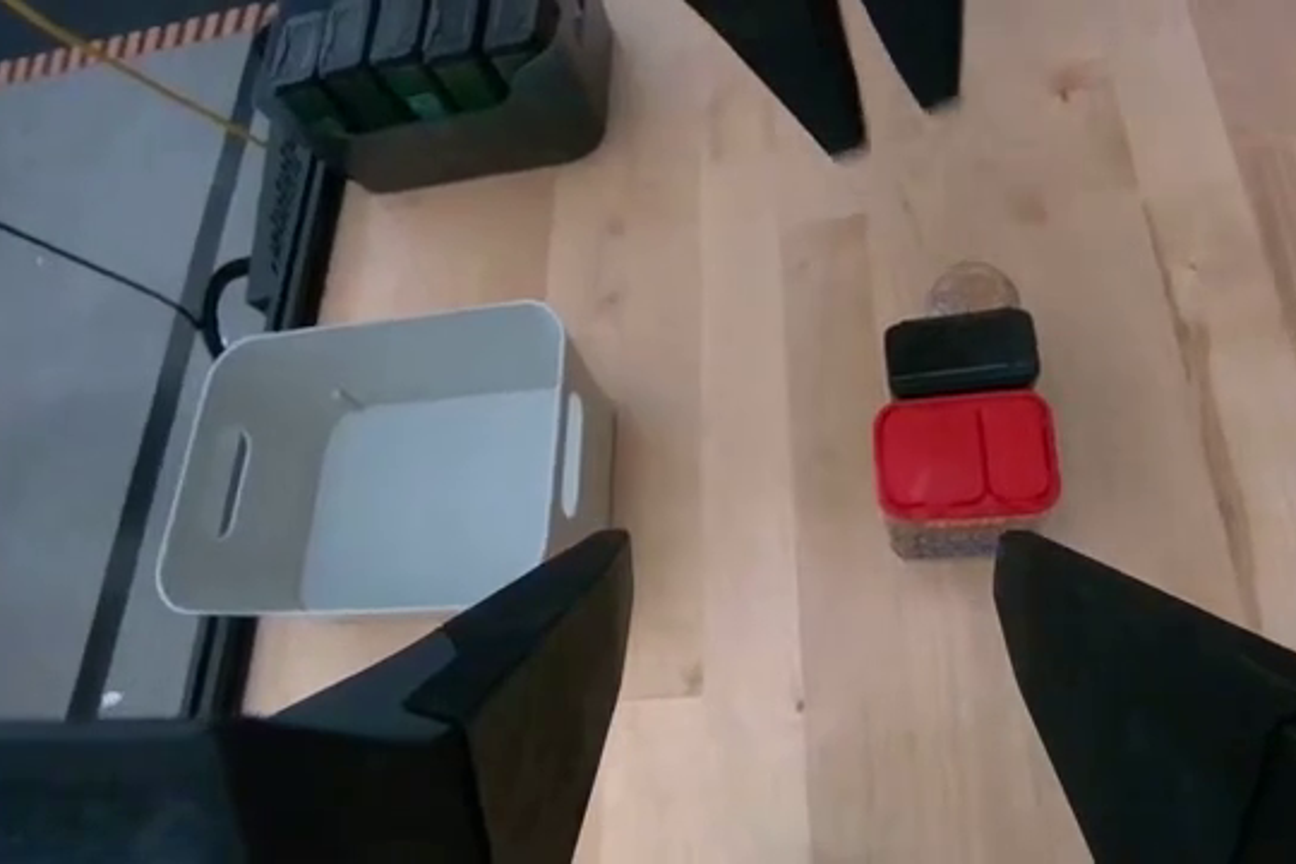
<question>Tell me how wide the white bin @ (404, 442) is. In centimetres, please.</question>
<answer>20.6 cm</answer>
